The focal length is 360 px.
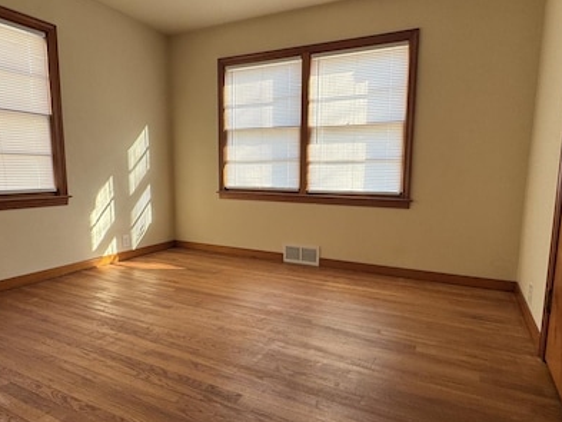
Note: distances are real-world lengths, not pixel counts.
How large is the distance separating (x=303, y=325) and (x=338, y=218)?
1599mm

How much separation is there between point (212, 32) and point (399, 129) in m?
2.51

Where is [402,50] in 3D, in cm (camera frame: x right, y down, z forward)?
(113, -148, 339)

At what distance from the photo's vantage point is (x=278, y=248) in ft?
13.7

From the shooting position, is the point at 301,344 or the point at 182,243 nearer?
the point at 301,344

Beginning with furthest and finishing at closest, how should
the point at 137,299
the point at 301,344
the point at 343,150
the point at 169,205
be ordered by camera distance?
the point at 169,205 > the point at 343,150 > the point at 137,299 > the point at 301,344

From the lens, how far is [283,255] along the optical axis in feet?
13.5

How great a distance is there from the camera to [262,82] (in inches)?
162

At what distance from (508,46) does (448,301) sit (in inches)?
84.6

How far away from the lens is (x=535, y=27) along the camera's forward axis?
2.91m

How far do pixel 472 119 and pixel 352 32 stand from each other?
142cm

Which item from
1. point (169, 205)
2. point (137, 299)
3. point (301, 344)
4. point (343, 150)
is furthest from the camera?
point (169, 205)

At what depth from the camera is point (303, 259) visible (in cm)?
400

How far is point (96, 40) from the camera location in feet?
12.3

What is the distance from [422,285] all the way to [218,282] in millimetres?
1902

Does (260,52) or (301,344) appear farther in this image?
(260,52)

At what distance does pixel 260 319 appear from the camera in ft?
8.24

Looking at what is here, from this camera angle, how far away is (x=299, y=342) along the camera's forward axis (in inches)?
85.6

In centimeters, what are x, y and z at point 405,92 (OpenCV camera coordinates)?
(117, -110, 340)

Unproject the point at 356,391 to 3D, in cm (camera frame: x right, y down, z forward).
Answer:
(36, 87, 168)

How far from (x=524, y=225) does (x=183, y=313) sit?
281 cm

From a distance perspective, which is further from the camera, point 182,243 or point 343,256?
point 182,243

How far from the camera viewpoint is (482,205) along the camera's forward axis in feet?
10.4
